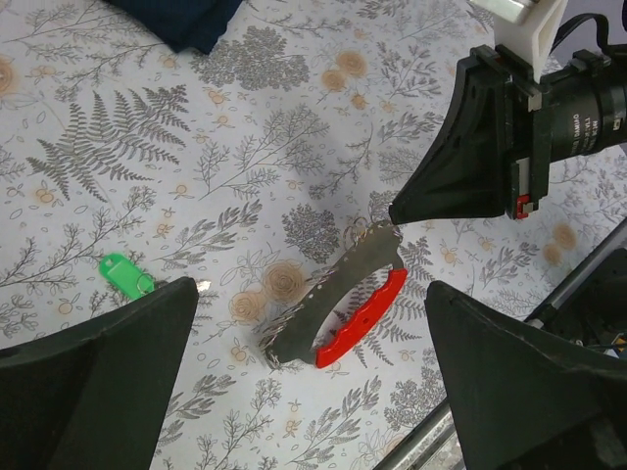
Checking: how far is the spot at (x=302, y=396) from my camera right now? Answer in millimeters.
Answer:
Roughly 330 millimeters.
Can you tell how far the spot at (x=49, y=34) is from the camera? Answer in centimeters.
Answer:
About 35 centimeters from the camera.
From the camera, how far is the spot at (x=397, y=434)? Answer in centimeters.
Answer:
It's roughly 35 centimeters from the lens.
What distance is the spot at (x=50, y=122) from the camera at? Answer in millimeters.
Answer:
About 329 millimeters from the camera.
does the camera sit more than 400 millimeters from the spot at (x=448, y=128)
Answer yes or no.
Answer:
No.
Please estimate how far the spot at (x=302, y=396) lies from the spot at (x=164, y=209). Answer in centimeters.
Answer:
My estimate is 21 centimeters.
